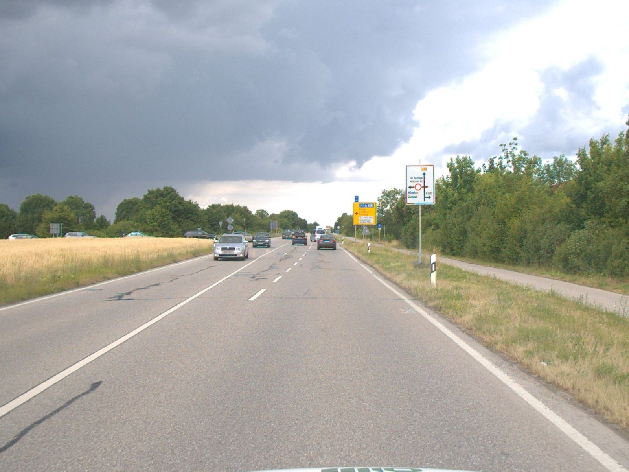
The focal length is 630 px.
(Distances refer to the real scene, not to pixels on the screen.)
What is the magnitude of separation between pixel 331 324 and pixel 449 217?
4167 centimetres

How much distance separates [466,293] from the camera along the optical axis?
14453 millimetres

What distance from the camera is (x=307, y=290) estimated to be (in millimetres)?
17337

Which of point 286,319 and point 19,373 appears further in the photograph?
point 286,319

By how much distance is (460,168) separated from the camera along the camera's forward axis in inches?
2185

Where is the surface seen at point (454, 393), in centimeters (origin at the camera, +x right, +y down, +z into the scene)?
(135, 145, 608)

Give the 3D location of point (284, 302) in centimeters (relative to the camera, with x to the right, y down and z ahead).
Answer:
(-67, 142, 1431)

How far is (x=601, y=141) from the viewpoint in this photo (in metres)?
28.7

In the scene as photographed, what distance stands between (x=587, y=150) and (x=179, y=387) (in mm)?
26653

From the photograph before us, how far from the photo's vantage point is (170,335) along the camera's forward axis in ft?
31.4

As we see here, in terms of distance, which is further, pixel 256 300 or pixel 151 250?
pixel 151 250

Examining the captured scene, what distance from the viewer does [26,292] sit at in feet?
53.6

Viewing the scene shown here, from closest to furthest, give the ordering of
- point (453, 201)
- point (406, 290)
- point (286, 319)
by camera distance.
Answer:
1. point (286, 319)
2. point (406, 290)
3. point (453, 201)

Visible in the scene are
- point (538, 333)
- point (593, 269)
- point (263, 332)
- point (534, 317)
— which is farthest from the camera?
point (593, 269)

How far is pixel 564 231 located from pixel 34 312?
883 inches

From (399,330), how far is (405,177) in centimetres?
1688

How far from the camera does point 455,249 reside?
47106 millimetres

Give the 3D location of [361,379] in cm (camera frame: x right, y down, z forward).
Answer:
(50, 146, 676)

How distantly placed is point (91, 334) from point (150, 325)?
1.02 m

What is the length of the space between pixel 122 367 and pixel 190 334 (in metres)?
2.34

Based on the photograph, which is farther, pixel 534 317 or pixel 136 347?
pixel 534 317

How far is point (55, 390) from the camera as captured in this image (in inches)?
249

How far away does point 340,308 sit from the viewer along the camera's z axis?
1305 centimetres
